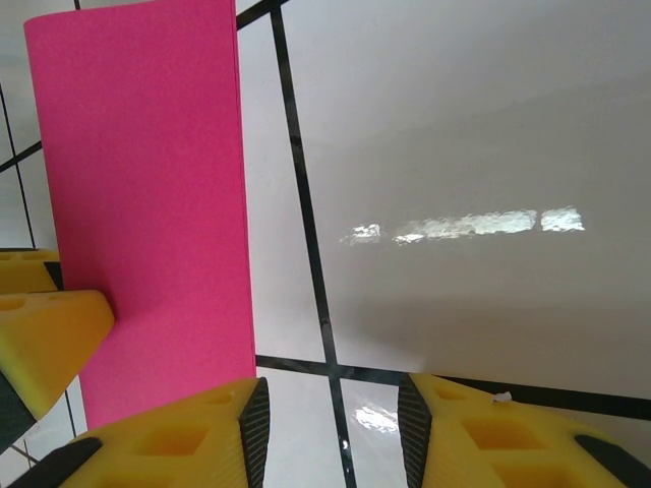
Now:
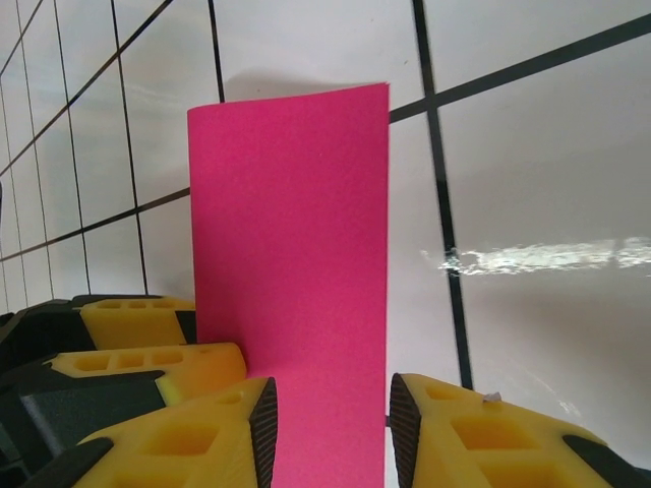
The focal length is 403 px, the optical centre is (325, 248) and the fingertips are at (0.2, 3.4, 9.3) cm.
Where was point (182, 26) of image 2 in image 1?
out of view
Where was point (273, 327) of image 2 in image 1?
[140, 270]
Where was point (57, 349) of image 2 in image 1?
out of view
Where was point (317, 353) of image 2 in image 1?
[185, 295]
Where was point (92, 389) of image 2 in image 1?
out of view
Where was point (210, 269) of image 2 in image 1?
[66, 209]
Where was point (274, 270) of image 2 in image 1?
[136, 207]
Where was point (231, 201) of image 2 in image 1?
[80, 132]
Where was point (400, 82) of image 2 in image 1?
out of view
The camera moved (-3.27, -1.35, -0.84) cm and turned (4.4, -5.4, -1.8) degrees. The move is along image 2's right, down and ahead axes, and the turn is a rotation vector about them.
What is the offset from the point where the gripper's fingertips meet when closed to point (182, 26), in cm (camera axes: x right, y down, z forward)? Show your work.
Match in image 1: out of view, so can't triangulate
Depth ≈ 20.1 cm
Right of the camera = (x - centre x) × depth / focal length = (182 - 325) × 20.1 / 403 = -7.1 cm
Down from the camera = (y - centre y) × depth / focal length = (26 - 248) × 20.1 / 403 = -11.1 cm
From the fingertips = (right, down, depth) - fingertips = (-7.1, -11.1, 20.1) - (0.2, 3.4, 9.3) = (-7.3, -14.5, 10.8) cm
Is that point where the fingertips would close? no
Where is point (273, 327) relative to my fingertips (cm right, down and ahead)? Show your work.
Match in image 1: (140, 270)
Lens distortion: small
Corrected for the turn = (140, 270) rotated by (-4.4, 5.4, 1.8) degrees = (182, 295)
Shift in x = 182 - 273 = -91 px
Pixels from centre = 182 - 325 = -143 px
Depth = (focal length × move right - pixels from centre × move ahead) / shift = (403 × (-3.27) - (-143) × (-0.84)) / (-91) = (-1317.81 - 120.12) / (-91) = -1437.93 / (-91) = 15.8 cm
Right of the camera = (x - centre x) × depth / focal length = (273 - 325) × 15.8 / 403 = -2.0 cm
Down from the camera = (y - centre y) × depth / focal length = (327 - 248) × 15.8 / 403 = 3.1 cm
From the fingertips = (right, down, depth) - fingertips = (-2.0, 3.1, 15.8) - (0.2, 3.4, 9.3) = (-2.2, -0.3, 6.5) cm
Is that point where the fingertips would close? no
